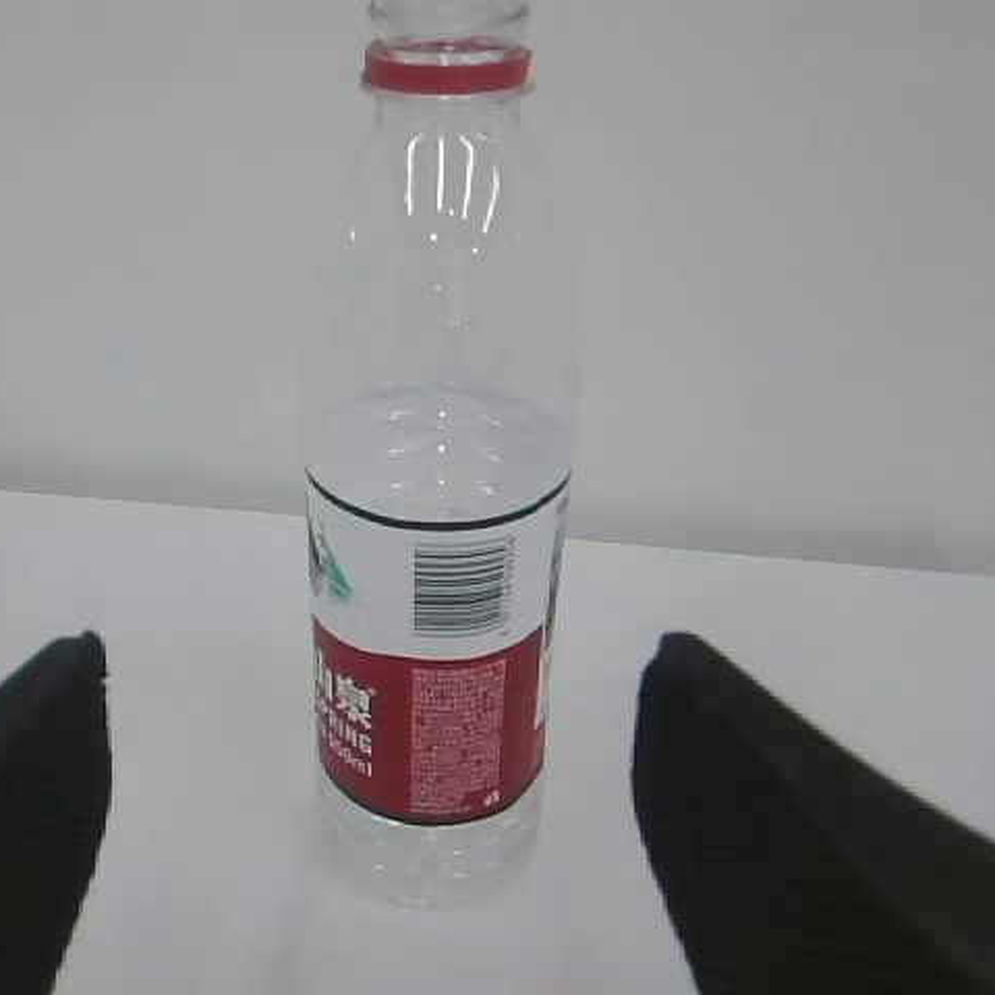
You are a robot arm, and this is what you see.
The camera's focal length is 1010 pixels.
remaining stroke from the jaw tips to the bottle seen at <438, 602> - 9.1 cm
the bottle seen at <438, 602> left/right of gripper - right
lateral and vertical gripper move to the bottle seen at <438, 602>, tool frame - right by 1.8 cm, then down by 4.8 cm
